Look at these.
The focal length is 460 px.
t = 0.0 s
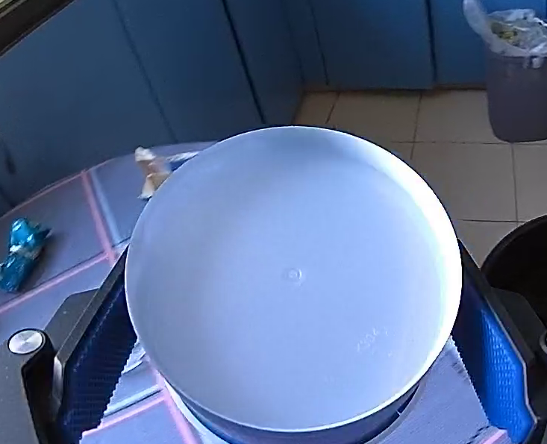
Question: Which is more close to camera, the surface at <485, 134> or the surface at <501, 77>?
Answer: The surface at <501, 77>

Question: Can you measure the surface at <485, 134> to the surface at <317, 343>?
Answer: Approx. 1.34 meters

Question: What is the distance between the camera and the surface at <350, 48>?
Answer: Approx. 1.40 meters

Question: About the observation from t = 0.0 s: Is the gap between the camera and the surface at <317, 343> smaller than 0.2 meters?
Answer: Yes

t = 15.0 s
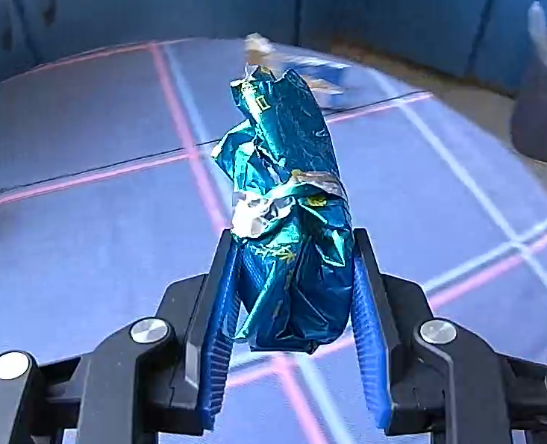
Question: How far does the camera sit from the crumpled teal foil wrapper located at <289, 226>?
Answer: Approx. 0.11 meters

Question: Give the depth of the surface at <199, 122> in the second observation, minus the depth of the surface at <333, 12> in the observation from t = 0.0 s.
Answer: -0.98 meters

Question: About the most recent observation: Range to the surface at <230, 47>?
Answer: Approx. 0.40 meters

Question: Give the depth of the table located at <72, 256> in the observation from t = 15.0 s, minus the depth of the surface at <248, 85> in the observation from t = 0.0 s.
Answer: -0.93 meters

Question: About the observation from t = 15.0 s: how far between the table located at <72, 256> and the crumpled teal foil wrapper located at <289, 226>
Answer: Approx. 0.20 meters

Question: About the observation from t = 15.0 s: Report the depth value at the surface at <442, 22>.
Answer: Approx. 1.24 meters

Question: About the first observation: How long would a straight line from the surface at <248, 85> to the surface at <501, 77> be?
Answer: Approx. 0.69 meters

